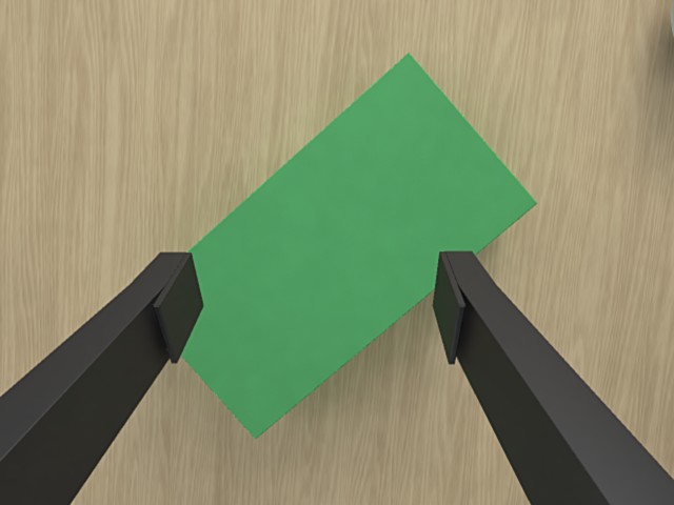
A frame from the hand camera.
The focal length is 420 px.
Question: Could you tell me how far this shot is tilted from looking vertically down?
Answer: Around 5 deg.

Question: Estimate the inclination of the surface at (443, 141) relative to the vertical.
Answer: Around 90 deg.

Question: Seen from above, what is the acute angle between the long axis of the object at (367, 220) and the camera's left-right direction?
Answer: Around 41 deg.

